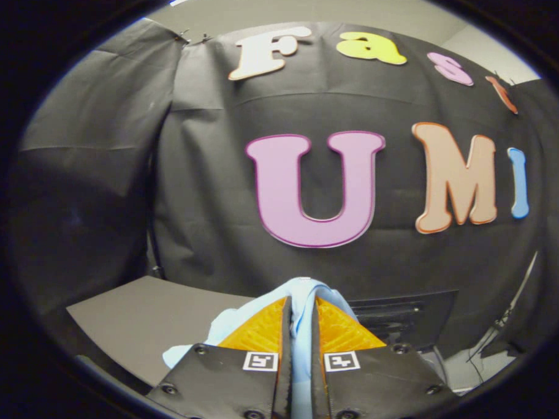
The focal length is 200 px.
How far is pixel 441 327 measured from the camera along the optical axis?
250 millimetres

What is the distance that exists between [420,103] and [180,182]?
0.662 m

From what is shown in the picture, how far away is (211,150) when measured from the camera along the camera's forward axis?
48.0 centimetres

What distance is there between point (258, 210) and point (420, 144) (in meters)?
0.418

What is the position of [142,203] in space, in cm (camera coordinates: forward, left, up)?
(45.3, 37.5, 2.6)

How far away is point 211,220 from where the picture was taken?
0.494 m

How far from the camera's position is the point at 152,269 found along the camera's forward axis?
491 mm

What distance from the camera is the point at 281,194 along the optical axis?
449mm

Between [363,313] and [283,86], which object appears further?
[283,86]

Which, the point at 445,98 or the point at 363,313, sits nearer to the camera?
the point at 363,313

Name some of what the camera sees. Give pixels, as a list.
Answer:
- grey tabletop (149,321)

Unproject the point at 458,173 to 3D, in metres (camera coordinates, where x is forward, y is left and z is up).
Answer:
(0.329, -0.419, 0.111)

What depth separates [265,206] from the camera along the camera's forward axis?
463 mm

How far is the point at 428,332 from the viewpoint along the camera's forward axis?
259mm

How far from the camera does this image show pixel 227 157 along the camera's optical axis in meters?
0.473

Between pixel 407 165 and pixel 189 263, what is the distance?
0.616 metres

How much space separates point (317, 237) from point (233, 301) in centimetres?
23.8

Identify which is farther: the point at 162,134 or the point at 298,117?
the point at 162,134
